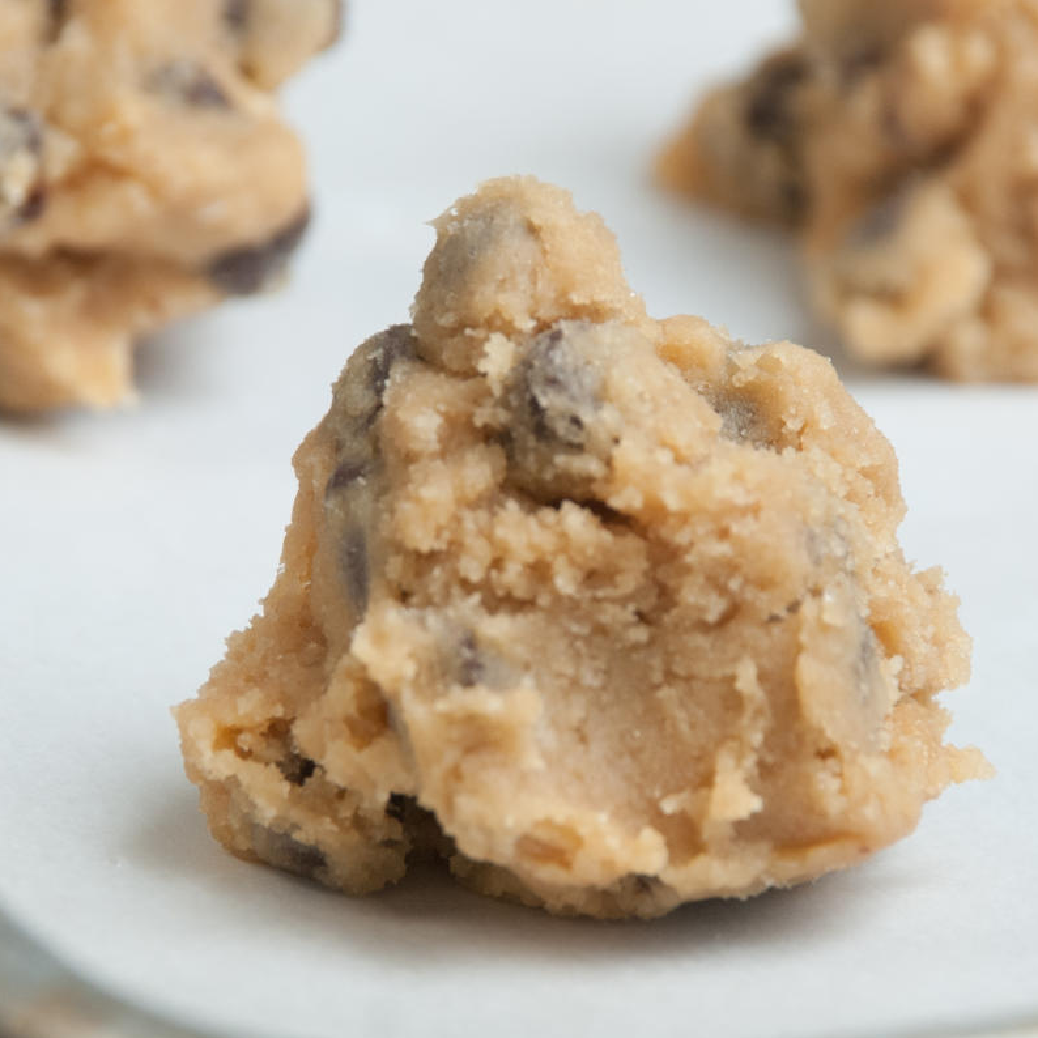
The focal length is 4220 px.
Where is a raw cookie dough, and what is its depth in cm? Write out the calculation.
Position in the image: (583, 600)
Opposite edges: (271, 594), (954, 616)
Size in the image = √((954 - 271)² + (616 - 594)²) = 683 px
True size ≈ 3.8 cm
Depth = focal length × true size / size in the image = 4220 × 3.8 / 683 = 23.5 cm
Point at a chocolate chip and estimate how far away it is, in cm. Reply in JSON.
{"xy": [554, 417], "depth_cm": 23.5}
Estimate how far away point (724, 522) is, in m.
0.235
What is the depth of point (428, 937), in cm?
23.2
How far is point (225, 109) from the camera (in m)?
0.299
